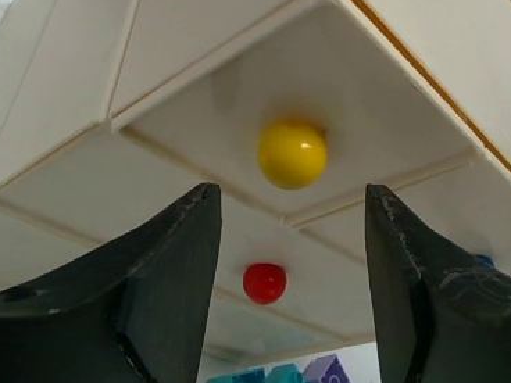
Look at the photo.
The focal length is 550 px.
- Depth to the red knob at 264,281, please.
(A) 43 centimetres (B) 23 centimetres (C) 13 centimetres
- B
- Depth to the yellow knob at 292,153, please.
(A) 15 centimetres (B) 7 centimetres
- A
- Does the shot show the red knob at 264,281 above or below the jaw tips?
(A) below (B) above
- A
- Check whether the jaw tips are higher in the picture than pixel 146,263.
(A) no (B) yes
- B
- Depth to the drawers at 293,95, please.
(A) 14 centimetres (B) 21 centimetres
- A
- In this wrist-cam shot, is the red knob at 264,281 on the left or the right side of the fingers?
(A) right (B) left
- B
